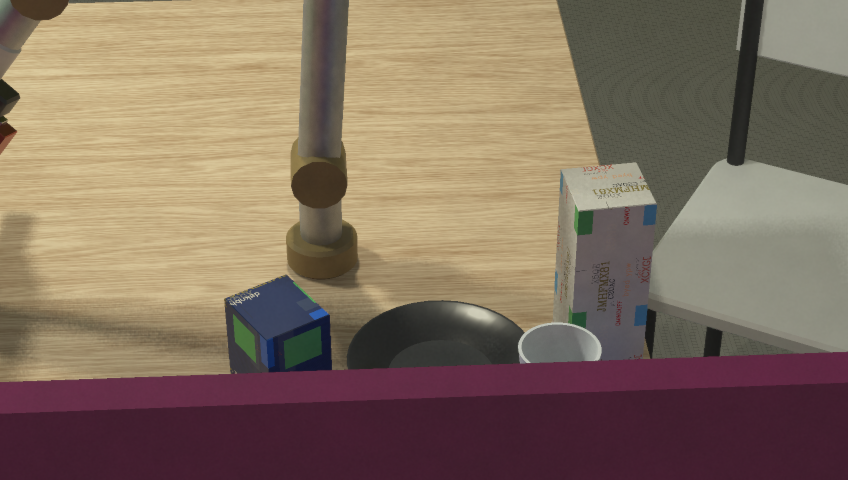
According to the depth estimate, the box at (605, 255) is 1.6 m from the camera.
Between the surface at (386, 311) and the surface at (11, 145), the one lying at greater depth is the surface at (11, 145).
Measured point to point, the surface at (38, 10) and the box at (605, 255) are 0.6 m apart.
